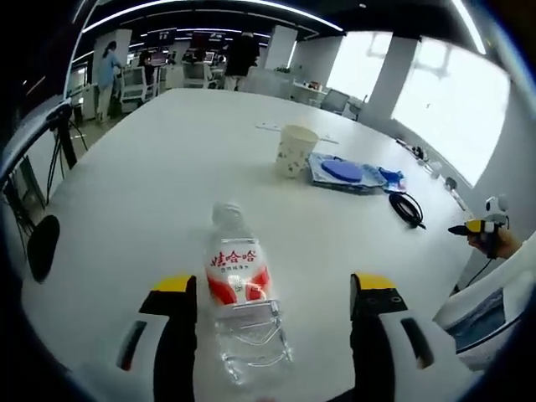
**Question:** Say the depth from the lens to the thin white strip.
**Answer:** Looks like 0.503 m.

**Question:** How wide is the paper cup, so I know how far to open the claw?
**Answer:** Approximately 0.052 m.

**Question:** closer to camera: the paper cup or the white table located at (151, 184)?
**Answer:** The white table, it seems.

